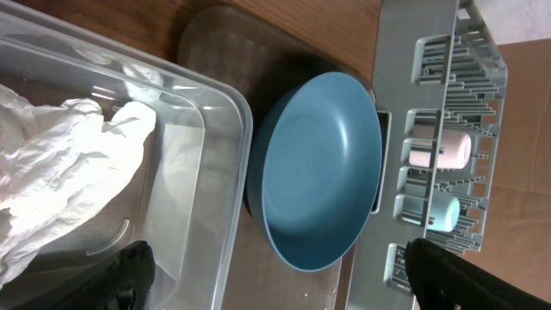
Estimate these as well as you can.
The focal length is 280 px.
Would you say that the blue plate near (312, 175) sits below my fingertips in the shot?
no

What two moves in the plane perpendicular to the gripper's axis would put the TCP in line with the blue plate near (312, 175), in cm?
right: 4.3 and down: 9.7

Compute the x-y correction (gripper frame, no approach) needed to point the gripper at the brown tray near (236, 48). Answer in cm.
left: 3.5 and up: 4.9

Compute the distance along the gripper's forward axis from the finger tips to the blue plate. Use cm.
22.2

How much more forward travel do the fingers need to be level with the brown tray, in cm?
18.8

